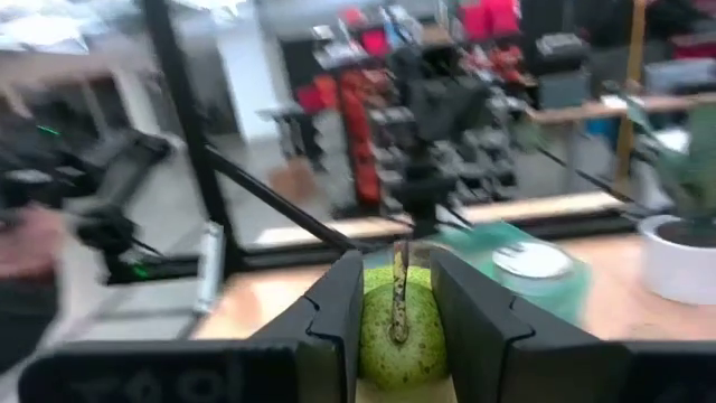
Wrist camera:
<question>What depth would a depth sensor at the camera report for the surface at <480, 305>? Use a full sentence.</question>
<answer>The photo places the surface at <480, 305> at a depth of 70 millimetres.</answer>
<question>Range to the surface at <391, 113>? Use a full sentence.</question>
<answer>The distance from the camera to the surface at <391, 113> comes out to 395 millimetres.</answer>
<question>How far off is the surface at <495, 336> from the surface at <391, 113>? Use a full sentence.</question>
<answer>The distance separating the surface at <391, 113> and the surface at <495, 336> is roughly 354 millimetres.</answer>
